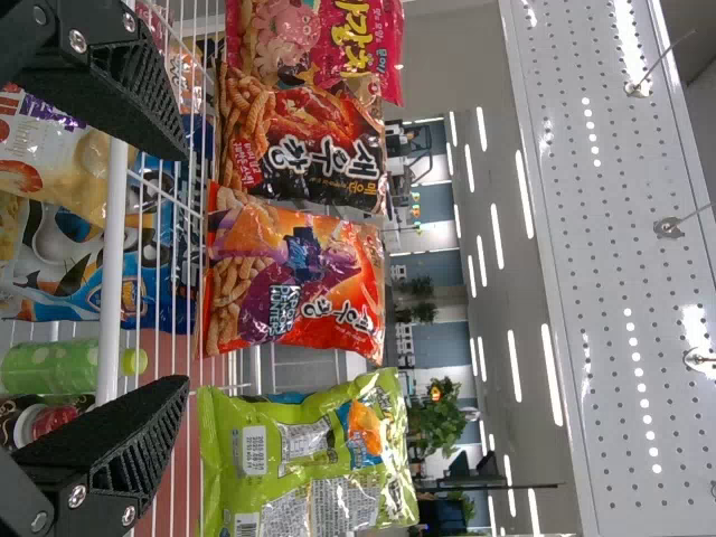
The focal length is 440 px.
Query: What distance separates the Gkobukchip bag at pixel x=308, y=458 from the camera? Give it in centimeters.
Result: roughly 41.4cm
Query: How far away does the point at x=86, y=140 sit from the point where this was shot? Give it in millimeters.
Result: roughly 433mm
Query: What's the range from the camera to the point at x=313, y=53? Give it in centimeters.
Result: roughly 53.7cm
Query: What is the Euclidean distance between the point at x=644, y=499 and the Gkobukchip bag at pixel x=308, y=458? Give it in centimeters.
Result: roughly 34.4cm
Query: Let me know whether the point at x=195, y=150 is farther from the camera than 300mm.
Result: yep
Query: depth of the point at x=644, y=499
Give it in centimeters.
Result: roughly 44.4cm
